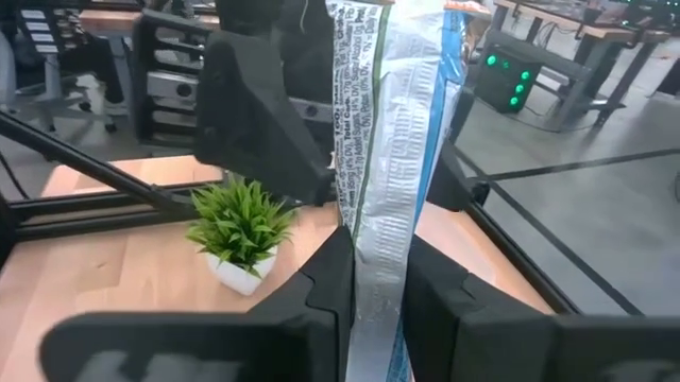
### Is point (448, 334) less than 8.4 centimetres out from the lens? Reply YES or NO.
YES.

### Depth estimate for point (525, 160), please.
268 centimetres.

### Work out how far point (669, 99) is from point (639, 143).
167 centimetres.

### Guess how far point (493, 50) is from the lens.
343 centimetres.

